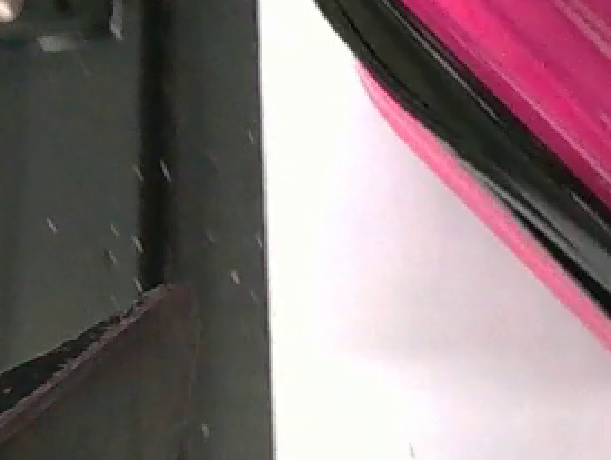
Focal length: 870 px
<question>distance camera the surface at (581, 212)
[mm]</question>
<answer>Approximately 144 mm.</answer>
<question>how far apart the surface at (287, 90) and the surface at (103, 152)
[mm]</question>
<answer>Around 66 mm.</answer>
<question>camera to the surface at (103, 152) distance pls
[mm]</question>
<answer>Roughly 310 mm from the viewpoint.</answer>
